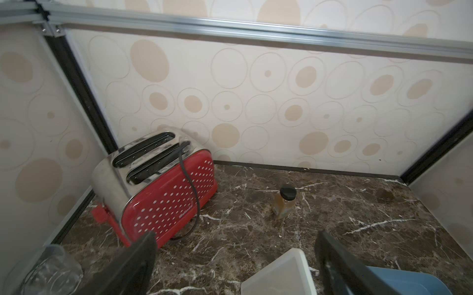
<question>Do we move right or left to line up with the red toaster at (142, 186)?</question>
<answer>left</answer>
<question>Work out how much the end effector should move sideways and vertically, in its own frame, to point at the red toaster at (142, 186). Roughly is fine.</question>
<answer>left 179 millimetres; down 122 millimetres</answer>
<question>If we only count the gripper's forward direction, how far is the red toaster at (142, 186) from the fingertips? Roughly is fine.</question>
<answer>192 millimetres</answer>
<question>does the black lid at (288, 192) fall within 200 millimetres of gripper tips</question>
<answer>no</answer>
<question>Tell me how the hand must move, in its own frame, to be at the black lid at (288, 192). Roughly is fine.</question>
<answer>right 145 millimetres; down 215 millimetres; forward 284 millimetres</answer>
